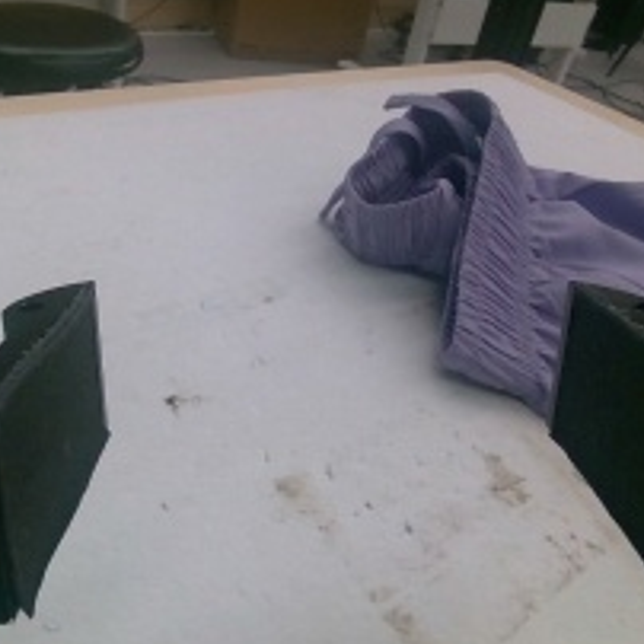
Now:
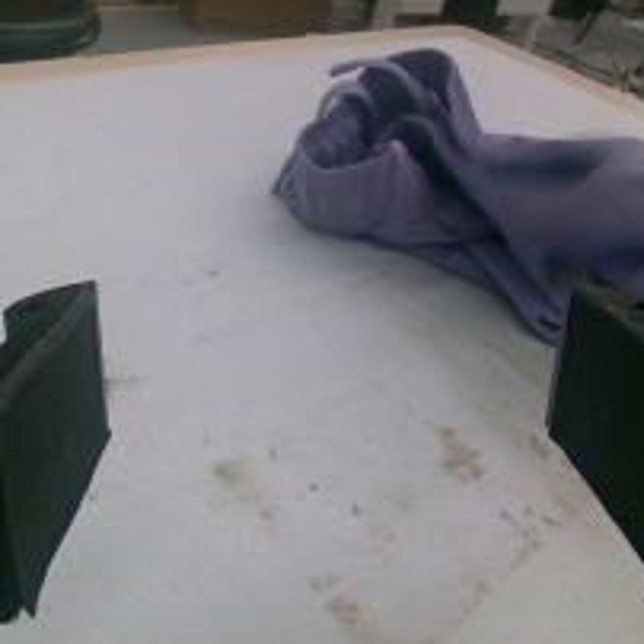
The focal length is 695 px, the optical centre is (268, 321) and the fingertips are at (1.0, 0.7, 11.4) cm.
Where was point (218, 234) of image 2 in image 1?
[272, 262]
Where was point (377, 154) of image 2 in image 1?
[425, 191]
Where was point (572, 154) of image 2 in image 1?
[620, 194]
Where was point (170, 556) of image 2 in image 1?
[238, 564]
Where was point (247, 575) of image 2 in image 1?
[309, 584]
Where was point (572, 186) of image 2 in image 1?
[614, 226]
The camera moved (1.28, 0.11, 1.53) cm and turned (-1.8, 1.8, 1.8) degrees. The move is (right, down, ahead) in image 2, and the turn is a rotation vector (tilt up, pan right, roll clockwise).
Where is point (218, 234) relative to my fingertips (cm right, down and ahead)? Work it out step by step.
In image 1: (272, 262)
Lens distortion: small
Corrected for the turn = (272, 262) rotated by (1.8, -1.8, -1.8) degrees = (248, 240)
Parallax in x = 248 − 218 = 30 px
Pixels from centre = 248 − 268 = -20 px
Depth = (focal length × move right − pixels from centre × move ahead) ÷ parallax = (695 × 1.28 − (-20) × 1.53) ÷ 30 = (889.6 − (-30.6)) ÷ 30 = 920.2 ÷ 30 = 30.7 cm
Right of the camera = (x − centre x) × depth ÷ focal length = (218 − 268) × 30.7 ÷ 695 = -2.2 cm
Down from the camera = (y − centre y) × depth ÷ focal length = (234 − 321) × 30.7 ÷ 695 = -3.8 cm
From the fingertips = (right, down, depth) − fingertips = (-2.2, -3.8, 30.7) − (1.0, 0.7, 11.4) = (-3.2, -4.5, 19.3) cm
Between the fingers? no
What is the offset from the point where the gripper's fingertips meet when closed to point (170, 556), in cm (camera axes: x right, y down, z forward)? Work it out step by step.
In image 1: (238, 564)
Lens distortion: small
Corrected for the turn = (238, 564) rotated by (1.8, -1.8, -1.8) degrees = (224, 541)
Parallax in x = 224 − 170 = 54 px
Pixels from centre = 224 − 268 = -44 px
Depth = (focal length × move right − pixels from centre × move ahead) ÷ parallax = (695 × 1.28 − (-44) × 1.53) ÷ 54 = (889.6 − (-67.32)) ÷ 54 = 956.92 ÷ 54 = 17.7 cm
Right of the camera = (x − centre x) × depth ÷ focal length = (170 − 268) × 17.7 ÷ 695 = -2.5 cm
Down from the camera = (y − centre y) × depth ÷ focal length = (556 − 321) × 17.7 ÷ 695 = 6.0 cm
From the fingertips = (right, down, depth) − fingertips = (-2.5, 6.0, 17.7) − (1.0, 0.7, 11.4) = (-3.5, 5.3, 6.3) cm
Between the fingers? no
